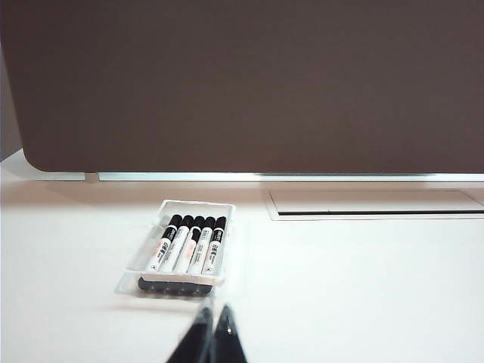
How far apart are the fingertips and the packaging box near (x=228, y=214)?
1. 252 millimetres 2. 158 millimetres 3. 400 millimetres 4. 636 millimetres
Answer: 3
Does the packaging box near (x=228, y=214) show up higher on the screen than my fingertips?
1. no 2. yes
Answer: 2
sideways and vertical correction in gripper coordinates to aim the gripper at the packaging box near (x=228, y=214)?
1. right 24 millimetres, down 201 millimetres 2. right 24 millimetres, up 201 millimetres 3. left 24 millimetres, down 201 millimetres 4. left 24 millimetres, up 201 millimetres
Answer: 3
